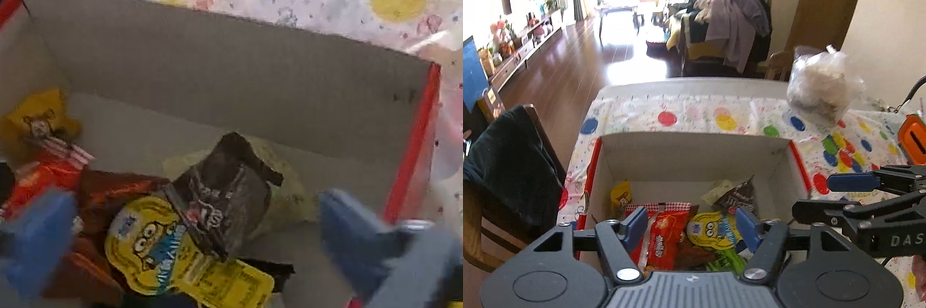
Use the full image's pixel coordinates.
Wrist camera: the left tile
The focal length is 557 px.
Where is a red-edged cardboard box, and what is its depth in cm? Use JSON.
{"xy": [210, 47], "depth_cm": 31.9}
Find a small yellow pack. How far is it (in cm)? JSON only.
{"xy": [42, 122], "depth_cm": 37.4}
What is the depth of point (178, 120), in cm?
39.2
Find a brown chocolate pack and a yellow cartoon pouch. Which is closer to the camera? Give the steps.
Brown chocolate pack: at (225, 196), depth ≈ 25.2 cm
Yellow cartoon pouch: at (165, 248), depth ≈ 27.9 cm
Comparison: 25.2 < 27.9
Answer: brown chocolate pack
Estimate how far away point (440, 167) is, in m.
0.316
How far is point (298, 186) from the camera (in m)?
0.306
